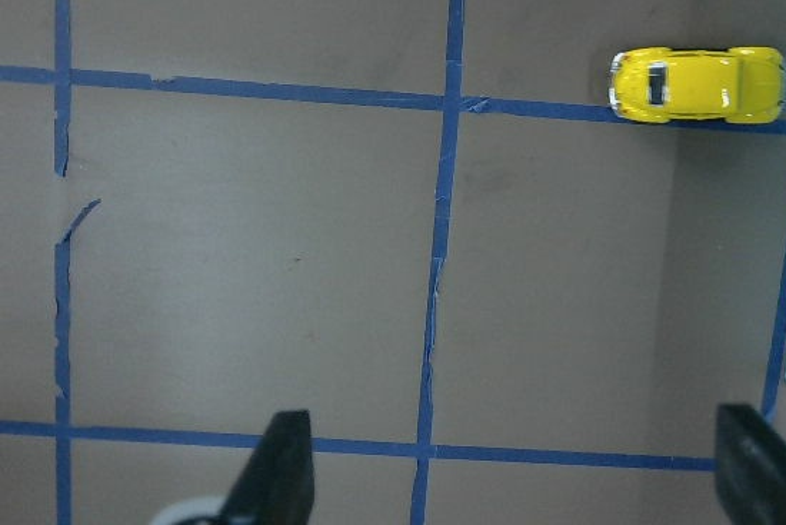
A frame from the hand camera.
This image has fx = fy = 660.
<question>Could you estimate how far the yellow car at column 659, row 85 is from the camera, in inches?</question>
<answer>Approx. 15.6 inches</answer>
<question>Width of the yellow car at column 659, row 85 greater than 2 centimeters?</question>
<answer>Yes</answer>
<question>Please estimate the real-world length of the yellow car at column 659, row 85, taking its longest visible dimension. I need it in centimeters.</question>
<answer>Approx. 10.4 centimeters</answer>
